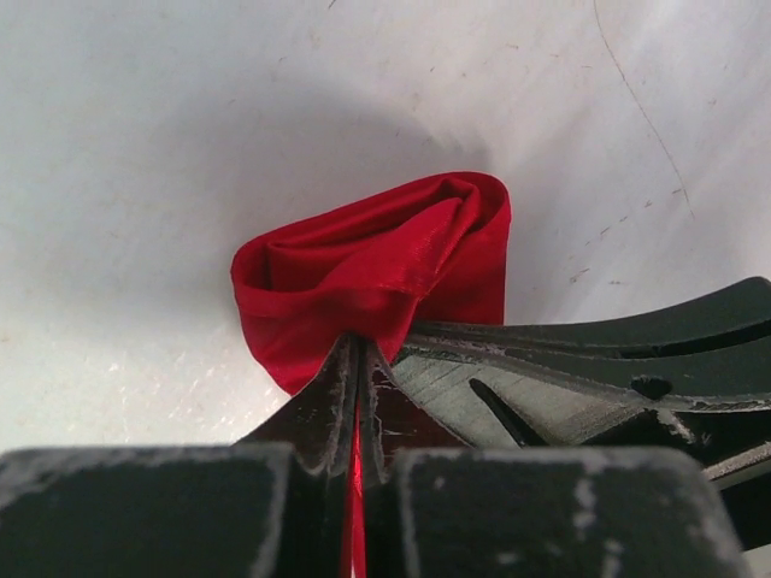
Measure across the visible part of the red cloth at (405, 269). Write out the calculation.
True size ≈ 8.2 cm
Endpoints: (242, 325), (506, 235)
Size in pixels = √((506 − 242)² + (325 − 235)²) = 279 px
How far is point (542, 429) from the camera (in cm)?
15.3
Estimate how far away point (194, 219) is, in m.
0.12
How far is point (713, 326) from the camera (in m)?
0.14
